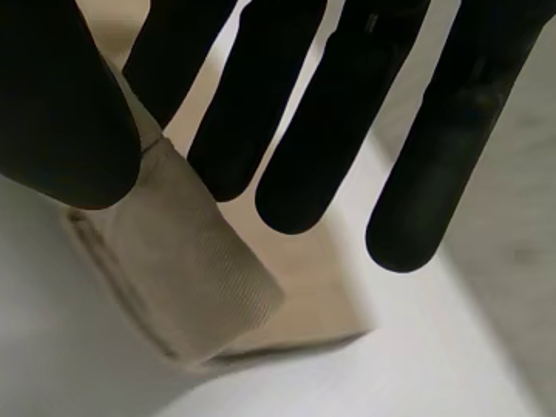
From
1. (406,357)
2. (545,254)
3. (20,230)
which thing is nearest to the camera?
(20,230)

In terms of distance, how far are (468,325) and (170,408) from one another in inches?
17.37

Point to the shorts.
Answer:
[193, 264]

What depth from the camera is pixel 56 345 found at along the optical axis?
269 mm

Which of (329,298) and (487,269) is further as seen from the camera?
(487,269)

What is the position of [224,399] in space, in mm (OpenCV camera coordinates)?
(-29, 104, 325)

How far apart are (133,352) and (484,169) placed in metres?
0.503

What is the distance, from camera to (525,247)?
666mm

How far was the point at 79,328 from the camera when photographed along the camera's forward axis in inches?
11.18

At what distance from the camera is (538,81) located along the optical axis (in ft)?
2.163

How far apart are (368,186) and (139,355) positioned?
1.399 feet

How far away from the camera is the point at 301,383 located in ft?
1.254

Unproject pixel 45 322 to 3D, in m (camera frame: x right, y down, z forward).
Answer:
(-0.108, 0.053, 0.272)

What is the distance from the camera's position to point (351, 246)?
56.4 centimetres

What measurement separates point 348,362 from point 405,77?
40.9 cm

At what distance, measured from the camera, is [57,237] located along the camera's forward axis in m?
0.311

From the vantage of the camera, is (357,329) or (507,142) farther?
(507,142)

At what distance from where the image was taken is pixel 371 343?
1.572ft
